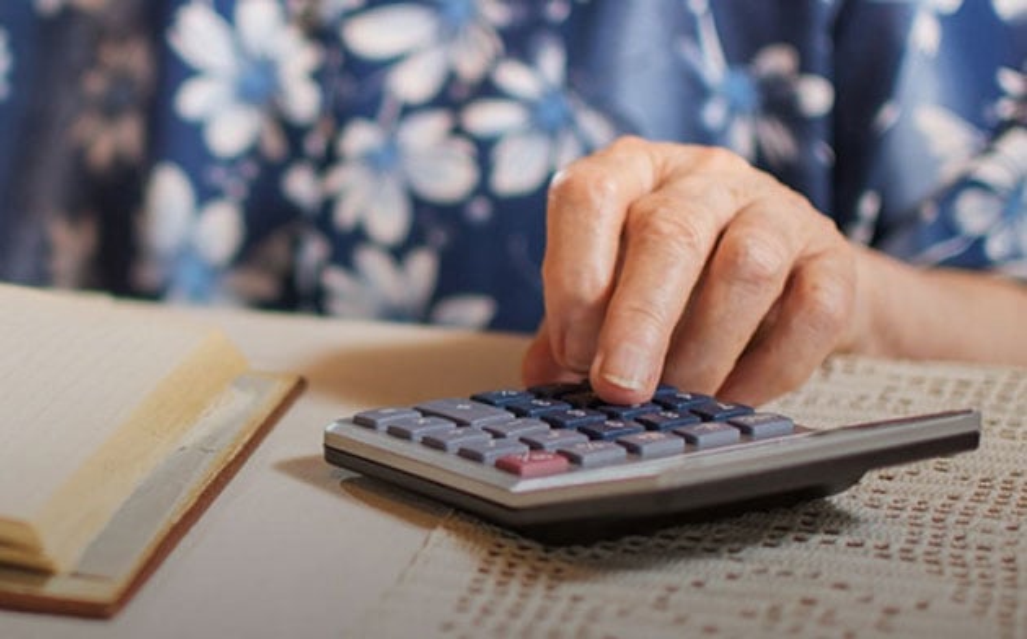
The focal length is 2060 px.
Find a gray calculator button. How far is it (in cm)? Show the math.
Pixel: (465, 411)
Endpoints: (416, 406), (512, 418)
Span in the image = sqrt((512 - 416)**2 + (418 - 406)**2) = 97 px
Actual span ~ 2.3 cm
Depth = focal length * actual span / span in the image = 2060 * 2.3 / 97 = 48.8 cm
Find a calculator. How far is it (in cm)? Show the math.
Pixel: (623, 455)
Endpoints: (325, 455), (975, 445)
Span in the image = sqrt((975 - 325)**2 + (455 - 445)**2) = 650 px
Actual span ~ 14.5 cm
Depth = focal length * actual span / span in the image = 2060 * 14.5 / 650 = 46.0 cm
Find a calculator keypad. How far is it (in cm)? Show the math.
Pixel: (574, 429)
Endpoints: (356, 423), (793, 426)
Span in the image = sqrt((793 - 356)**2 + (426 - 423)**2) = 437 px
Actual span ~ 10.2 cm
Depth = focal length * actual span / span in the image = 2060 * 10.2 / 437 = 48.1 cm
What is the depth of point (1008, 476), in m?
0.506
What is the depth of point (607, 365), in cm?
50.9
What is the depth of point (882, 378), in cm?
62.0
